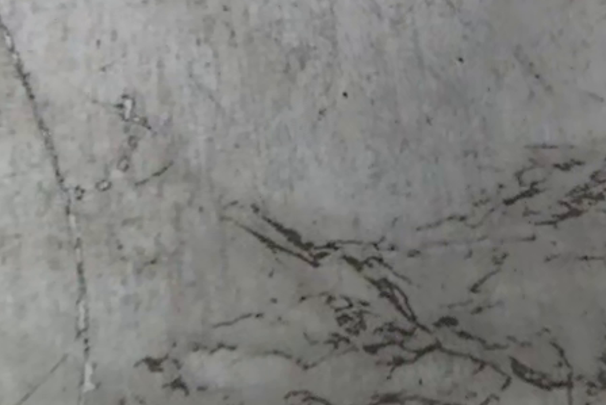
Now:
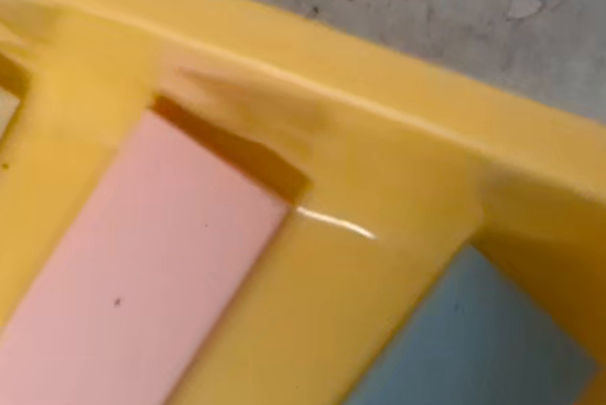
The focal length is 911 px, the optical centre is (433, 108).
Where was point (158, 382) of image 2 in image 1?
out of view
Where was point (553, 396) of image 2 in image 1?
out of view
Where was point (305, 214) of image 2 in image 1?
out of view
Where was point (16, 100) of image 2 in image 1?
out of view
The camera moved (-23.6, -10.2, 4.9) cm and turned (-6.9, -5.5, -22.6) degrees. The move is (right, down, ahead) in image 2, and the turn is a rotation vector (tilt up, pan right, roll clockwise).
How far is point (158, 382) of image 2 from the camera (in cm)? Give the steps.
Match in image 1: out of view, so can't triangulate
Depth ≈ 12.8 cm
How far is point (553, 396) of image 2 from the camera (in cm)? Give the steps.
Match in image 1: out of view, so can't triangulate
Depth ≈ 12.7 cm
